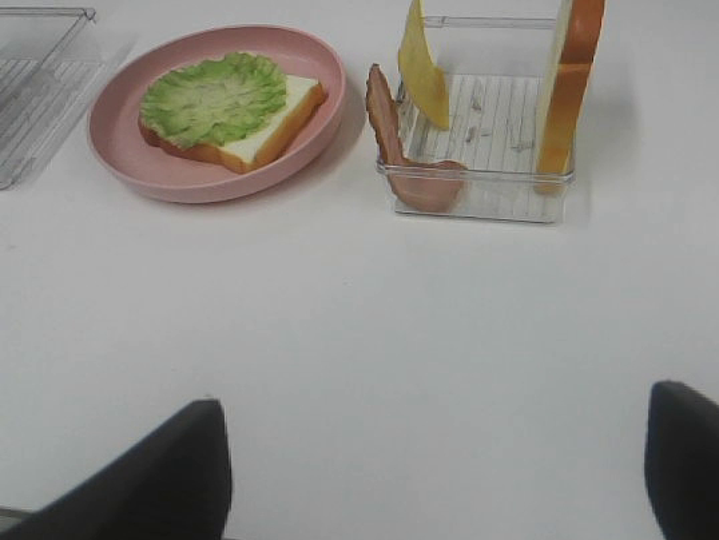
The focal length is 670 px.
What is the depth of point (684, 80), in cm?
56.4
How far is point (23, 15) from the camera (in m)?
0.657
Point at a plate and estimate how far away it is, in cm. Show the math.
Location: (162, 177)
Edge pixels: (89, 140), (345, 89)
Size in the image = √((345 - 89)² + (140 - 89)²) = 261 px
True size ≈ 20.0 cm
Distance = focal length × true size / size in the image = 670 × 20.0 / 261 = 51.3 cm
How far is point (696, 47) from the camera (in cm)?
59.3
